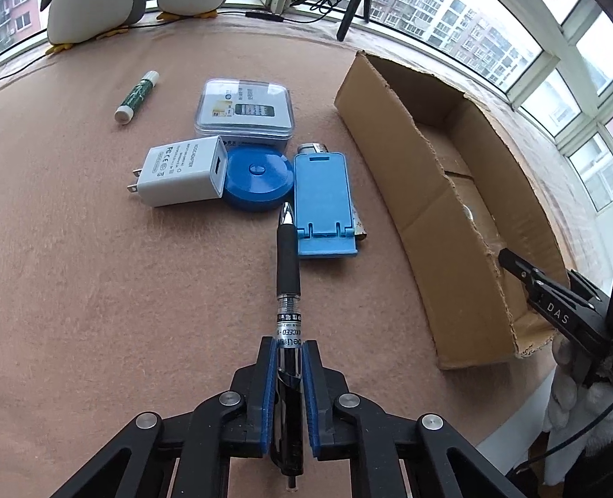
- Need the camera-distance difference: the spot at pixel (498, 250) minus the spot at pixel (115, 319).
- Depth difference is 4.4 in.
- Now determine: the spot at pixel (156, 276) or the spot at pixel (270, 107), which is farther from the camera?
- The spot at pixel (270, 107) sits farther back.
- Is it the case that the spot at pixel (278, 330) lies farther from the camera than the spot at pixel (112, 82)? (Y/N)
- N
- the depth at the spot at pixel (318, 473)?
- Roughly 4.2 in.
